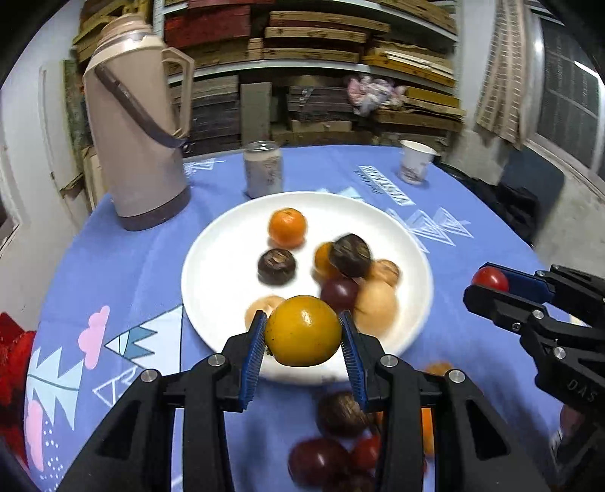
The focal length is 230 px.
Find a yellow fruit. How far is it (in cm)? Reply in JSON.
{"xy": [303, 327], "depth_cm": 9.8}
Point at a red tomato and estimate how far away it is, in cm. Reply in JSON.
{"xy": [488, 275], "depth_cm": 10.5}
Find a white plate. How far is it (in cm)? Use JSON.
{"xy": [219, 281], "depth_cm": 23.8}
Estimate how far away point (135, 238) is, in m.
0.309
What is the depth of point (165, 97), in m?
0.248
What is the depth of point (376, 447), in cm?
11.1
